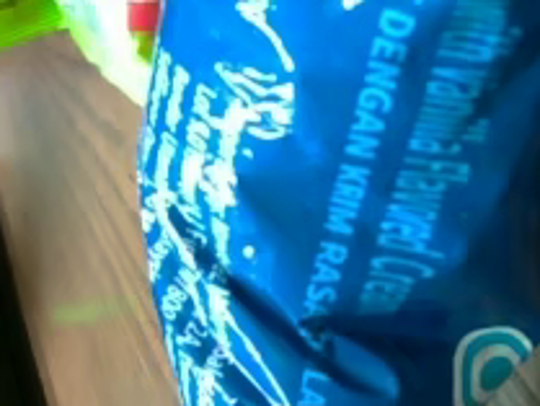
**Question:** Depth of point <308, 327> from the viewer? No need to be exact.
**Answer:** ~0.07 m

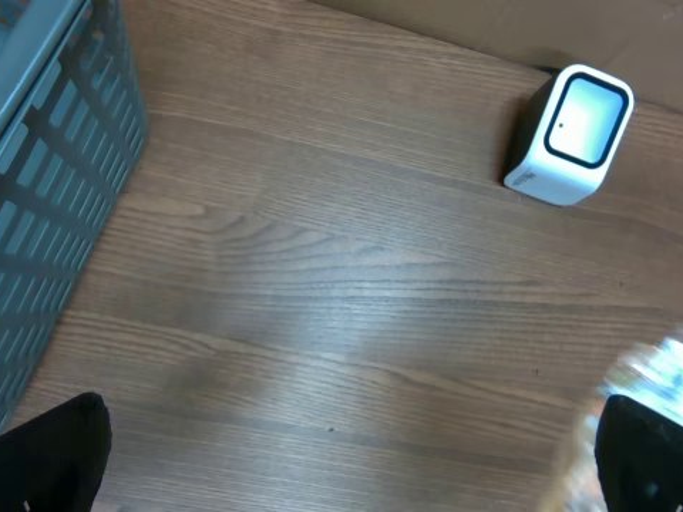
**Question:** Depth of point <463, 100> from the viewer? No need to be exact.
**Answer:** ~0.53 m

